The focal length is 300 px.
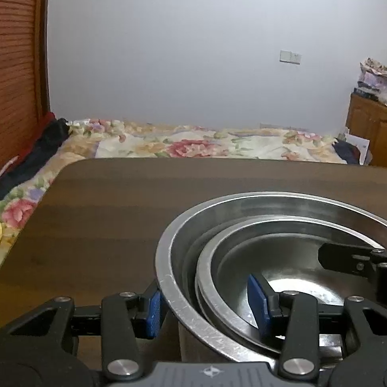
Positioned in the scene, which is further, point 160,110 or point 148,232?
point 160,110

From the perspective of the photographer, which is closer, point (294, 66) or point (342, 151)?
point (342, 151)

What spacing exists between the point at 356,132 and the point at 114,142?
1822mm

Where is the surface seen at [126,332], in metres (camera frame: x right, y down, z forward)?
(-0.019, 0.038, 0.076)

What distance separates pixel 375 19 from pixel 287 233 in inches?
100.44

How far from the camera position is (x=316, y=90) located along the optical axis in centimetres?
210.1

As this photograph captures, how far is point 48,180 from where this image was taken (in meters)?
0.858

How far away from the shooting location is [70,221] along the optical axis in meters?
0.320

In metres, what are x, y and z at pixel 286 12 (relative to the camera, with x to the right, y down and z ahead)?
(0.644, -1.332, 1.810)

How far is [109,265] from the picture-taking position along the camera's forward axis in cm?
26.2

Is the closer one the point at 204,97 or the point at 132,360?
the point at 132,360

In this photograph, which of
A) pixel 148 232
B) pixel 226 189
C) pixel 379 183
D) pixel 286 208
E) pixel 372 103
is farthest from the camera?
pixel 372 103

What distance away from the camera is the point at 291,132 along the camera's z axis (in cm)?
149.8

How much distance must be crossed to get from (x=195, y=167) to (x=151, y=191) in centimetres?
9.8

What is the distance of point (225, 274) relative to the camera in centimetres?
18.6

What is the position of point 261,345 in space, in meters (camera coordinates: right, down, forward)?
(0.026, 0.061, 0.106)

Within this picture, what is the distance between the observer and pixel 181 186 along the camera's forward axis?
15.85 inches

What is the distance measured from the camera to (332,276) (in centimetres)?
19.7

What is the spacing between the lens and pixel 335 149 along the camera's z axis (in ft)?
4.486

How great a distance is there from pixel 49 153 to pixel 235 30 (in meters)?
1.545

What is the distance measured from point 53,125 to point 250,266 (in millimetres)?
1199

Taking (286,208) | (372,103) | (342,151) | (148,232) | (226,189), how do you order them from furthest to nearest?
(372,103)
(342,151)
(226,189)
(148,232)
(286,208)

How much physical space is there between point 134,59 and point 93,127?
88.7cm
